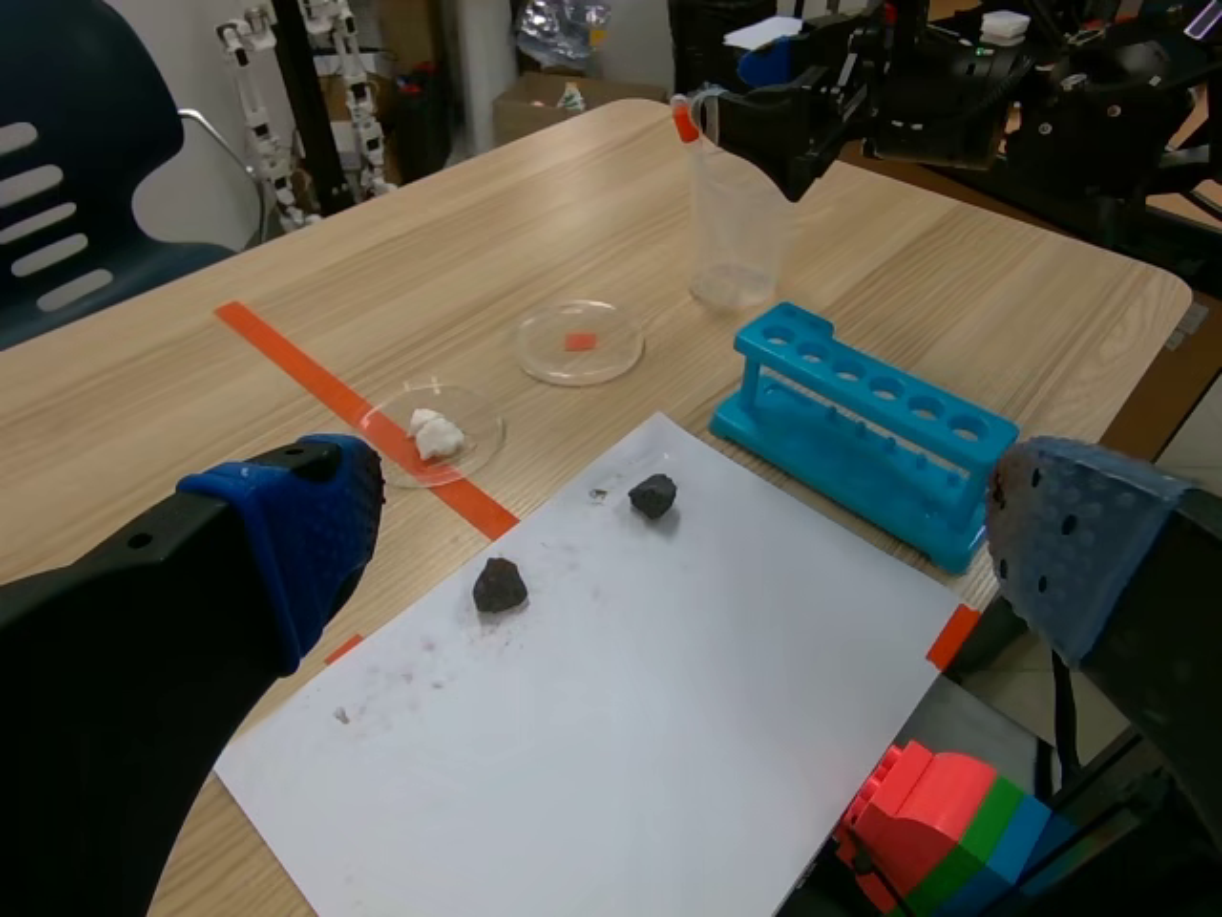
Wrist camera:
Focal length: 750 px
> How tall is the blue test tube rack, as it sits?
As it sits, the blue test tube rack is 78 mm tall.
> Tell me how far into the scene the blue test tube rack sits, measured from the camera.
The estimated depth of the blue test tube rack from the camera is 428 mm.
